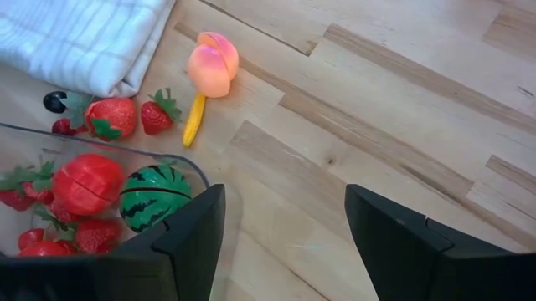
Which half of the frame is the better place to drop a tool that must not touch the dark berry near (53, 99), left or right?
right
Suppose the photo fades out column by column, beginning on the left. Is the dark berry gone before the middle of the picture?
yes
